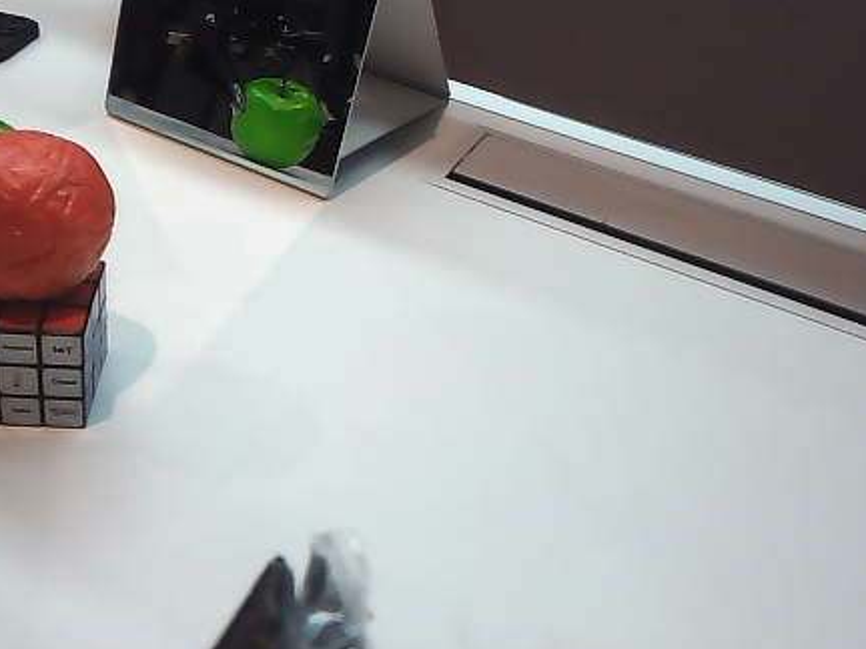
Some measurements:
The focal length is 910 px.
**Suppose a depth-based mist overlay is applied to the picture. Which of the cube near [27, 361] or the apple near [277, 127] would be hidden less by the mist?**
The cube

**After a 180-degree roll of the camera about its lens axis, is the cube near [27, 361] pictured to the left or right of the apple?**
Right

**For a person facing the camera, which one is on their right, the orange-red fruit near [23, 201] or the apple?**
The orange-red fruit

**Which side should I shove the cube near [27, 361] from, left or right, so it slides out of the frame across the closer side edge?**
Right

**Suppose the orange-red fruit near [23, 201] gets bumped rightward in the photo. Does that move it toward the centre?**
Yes

